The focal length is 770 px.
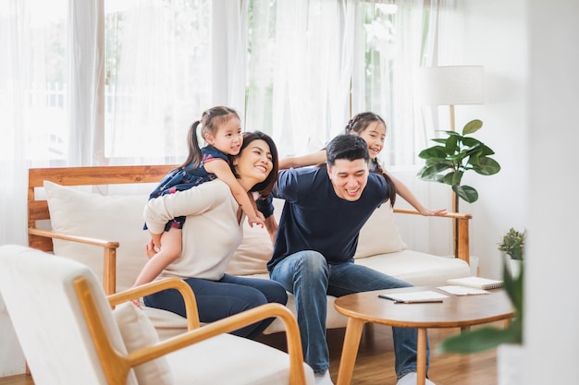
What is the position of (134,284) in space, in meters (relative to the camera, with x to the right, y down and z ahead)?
(-0.62, 0.37, 3.08)

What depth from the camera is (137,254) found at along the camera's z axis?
334 centimetres

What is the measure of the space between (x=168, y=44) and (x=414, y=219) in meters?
2.00

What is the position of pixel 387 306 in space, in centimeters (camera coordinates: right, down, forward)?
(33, 39, 262)

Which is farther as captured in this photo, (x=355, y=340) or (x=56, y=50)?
(x=56, y=50)

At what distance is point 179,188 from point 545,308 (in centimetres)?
235

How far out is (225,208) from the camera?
293 cm

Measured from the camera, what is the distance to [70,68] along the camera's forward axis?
3.64m

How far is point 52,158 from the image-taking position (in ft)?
11.8

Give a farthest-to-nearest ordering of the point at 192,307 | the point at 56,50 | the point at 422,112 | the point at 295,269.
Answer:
the point at 422,112, the point at 56,50, the point at 295,269, the point at 192,307

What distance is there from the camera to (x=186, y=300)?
2.47 metres

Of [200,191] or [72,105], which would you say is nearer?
[200,191]

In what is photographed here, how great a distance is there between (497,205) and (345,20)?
159 cm

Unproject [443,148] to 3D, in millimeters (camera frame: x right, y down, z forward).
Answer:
(900, -259, 4492)

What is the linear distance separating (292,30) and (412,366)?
2227 mm

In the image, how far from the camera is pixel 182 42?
4.00m

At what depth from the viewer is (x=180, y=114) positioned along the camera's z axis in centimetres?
399

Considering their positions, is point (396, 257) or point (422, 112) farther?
point (422, 112)

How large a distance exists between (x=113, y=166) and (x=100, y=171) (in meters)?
0.07

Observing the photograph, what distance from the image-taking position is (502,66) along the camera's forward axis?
16.4 ft

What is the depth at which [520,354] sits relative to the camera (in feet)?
2.53

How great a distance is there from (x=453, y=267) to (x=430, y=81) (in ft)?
4.34

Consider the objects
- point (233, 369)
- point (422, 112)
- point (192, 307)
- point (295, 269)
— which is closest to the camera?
point (233, 369)
